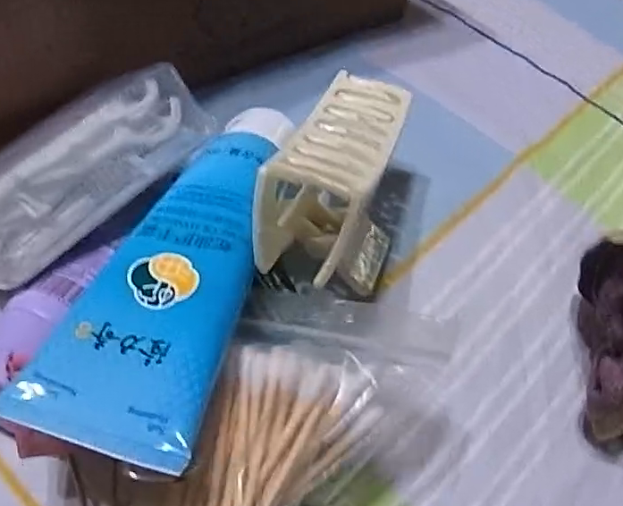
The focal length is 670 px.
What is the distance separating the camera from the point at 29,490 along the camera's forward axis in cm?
16.2

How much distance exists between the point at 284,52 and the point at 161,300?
17.0 centimetres

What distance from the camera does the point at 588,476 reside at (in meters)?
0.184

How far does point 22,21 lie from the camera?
0.196 m

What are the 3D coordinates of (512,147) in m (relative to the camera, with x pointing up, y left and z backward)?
(0.047, -0.085, -0.272)

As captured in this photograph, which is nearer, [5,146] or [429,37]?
[5,146]

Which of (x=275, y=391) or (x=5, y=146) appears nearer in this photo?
(x=275, y=391)

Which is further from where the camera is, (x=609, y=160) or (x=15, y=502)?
(x=609, y=160)

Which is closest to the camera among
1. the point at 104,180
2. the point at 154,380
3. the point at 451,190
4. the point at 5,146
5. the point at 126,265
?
the point at 154,380

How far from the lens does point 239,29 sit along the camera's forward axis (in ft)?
0.864

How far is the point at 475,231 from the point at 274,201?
0.320ft

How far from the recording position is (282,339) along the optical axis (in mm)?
169

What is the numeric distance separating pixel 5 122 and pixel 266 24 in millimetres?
115

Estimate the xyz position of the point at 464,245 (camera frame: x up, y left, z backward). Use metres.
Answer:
(0.004, -0.055, -0.234)

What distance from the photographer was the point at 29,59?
0.208 meters

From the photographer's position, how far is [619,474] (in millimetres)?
186

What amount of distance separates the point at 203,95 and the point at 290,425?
6.49 inches

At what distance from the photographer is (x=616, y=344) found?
0.562ft

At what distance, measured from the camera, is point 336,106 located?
211 millimetres

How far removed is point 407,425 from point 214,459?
6.7 centimetres

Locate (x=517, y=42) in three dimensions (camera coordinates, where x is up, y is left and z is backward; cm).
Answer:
(11.3, -11.0, -33.0)

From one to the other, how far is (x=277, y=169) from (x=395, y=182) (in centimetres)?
9.3

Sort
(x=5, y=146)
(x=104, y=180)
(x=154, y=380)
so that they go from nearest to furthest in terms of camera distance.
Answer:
1. (x=154, y=380)
2. (x=104, y=180)
3. (x=5, y=146)
